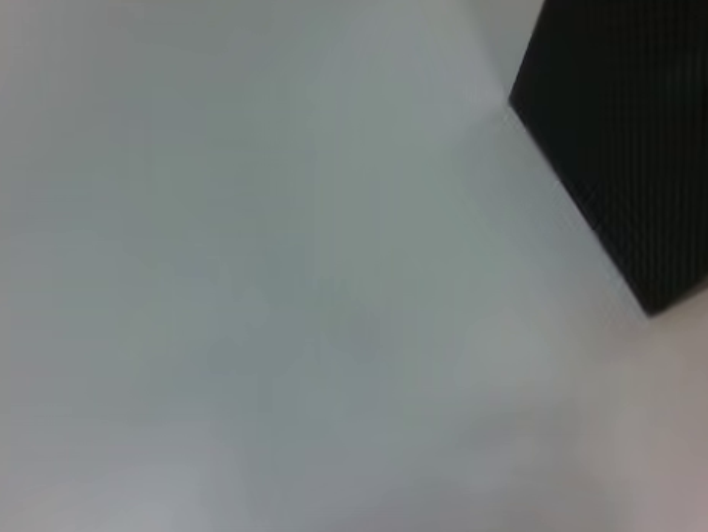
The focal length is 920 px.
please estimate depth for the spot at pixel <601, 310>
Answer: About 9.3 inches
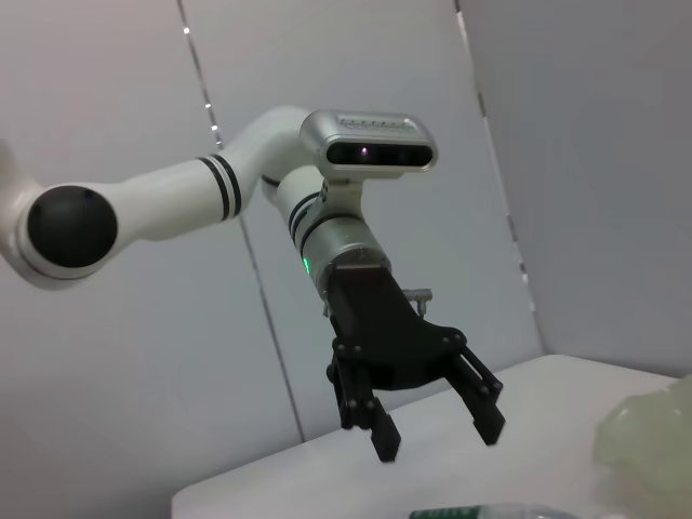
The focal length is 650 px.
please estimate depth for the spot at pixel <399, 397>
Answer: About 38.3 inches
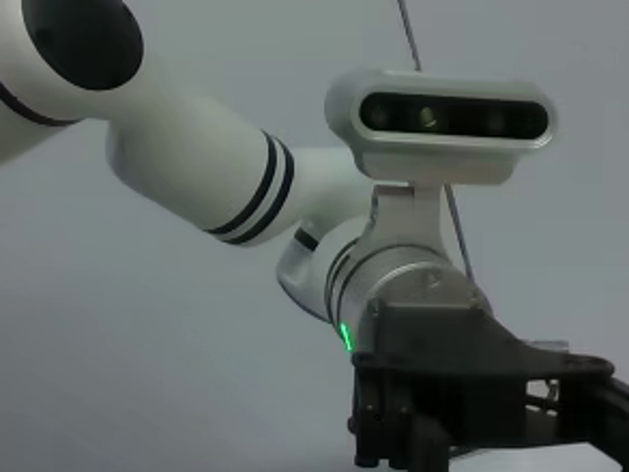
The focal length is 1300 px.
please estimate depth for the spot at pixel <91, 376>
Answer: About 35.6 inches
